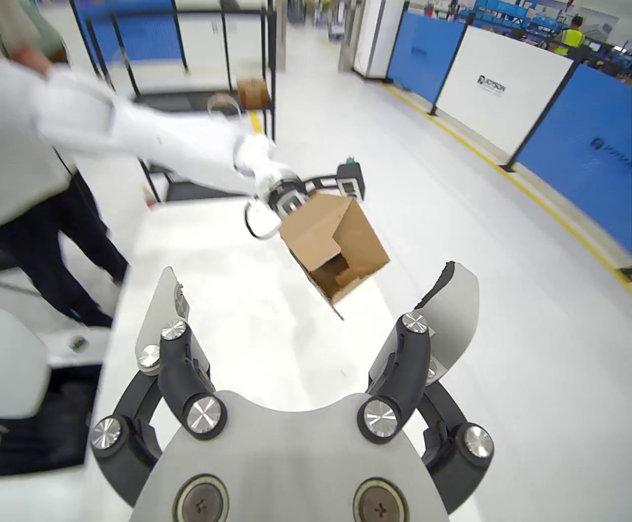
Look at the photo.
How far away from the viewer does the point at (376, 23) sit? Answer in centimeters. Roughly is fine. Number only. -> 315
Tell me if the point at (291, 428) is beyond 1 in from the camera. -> yes
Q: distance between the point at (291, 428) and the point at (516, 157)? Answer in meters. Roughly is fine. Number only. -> 3.36
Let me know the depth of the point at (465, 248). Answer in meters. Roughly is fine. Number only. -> 1.60
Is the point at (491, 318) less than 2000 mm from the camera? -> yes
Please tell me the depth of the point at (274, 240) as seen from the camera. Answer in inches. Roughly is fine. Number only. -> 26
